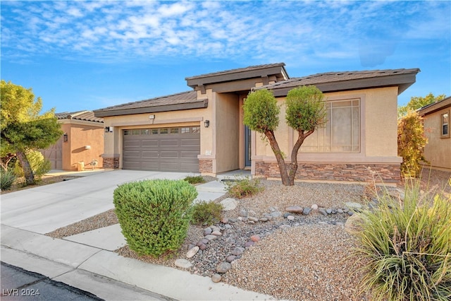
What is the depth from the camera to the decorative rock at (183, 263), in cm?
358.8
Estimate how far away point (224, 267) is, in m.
3.35
